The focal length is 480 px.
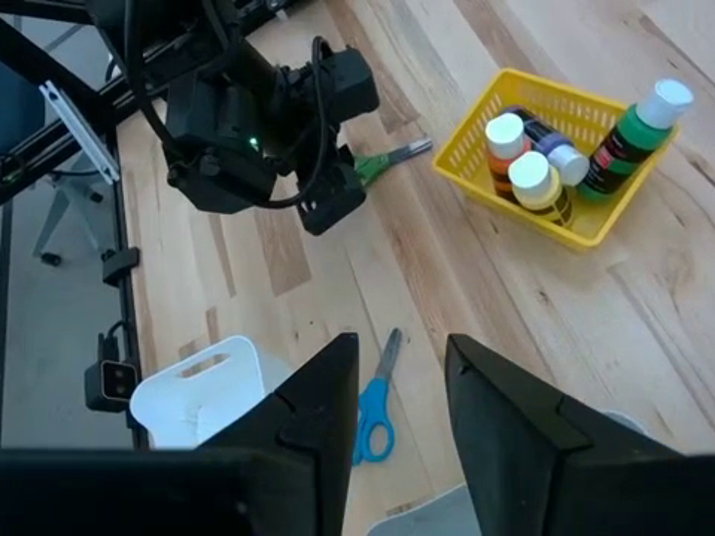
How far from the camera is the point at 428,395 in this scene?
408mm

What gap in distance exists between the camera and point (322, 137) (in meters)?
0.370

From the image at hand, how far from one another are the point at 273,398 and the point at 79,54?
2968 mm

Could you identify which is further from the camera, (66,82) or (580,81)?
(66,82)

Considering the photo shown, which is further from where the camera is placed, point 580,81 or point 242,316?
point 242,316

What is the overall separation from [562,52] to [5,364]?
7.544ft

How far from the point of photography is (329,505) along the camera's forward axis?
69mm

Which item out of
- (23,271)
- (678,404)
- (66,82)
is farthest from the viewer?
(23,271)

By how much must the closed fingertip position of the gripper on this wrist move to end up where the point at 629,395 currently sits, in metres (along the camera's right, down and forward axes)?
(0.188, 0.074, 0.242)

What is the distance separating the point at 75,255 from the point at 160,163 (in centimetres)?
162.8

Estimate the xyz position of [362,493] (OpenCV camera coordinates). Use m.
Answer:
(0.004, 0.189, 0.402)

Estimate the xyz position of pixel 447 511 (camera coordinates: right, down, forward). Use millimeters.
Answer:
(69, 188, 370)

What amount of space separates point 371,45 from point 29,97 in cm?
143.8

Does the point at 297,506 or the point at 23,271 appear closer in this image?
the point at 297,506

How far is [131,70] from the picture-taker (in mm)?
293

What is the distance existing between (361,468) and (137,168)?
51.5cm

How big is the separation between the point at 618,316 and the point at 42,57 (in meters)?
0.731

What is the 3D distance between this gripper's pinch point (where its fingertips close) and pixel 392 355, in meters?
0.329

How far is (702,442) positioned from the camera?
325 millimetres

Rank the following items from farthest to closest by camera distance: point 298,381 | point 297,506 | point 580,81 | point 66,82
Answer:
point 66,82, point 580,81, point 298,381, point 297,506

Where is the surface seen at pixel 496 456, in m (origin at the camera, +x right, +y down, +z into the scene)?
(0.022, 0.029, 0.075)

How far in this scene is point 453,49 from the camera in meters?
0.526

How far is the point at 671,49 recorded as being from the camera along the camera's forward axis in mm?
428

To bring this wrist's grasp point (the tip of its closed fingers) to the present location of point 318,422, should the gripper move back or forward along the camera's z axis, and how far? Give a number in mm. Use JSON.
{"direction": "back", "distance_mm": 43}

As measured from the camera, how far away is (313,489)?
0.058 m

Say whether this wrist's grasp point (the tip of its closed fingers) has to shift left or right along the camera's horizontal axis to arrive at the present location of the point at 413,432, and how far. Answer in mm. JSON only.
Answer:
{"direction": "right", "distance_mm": 36}

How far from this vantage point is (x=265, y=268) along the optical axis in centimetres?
52.5
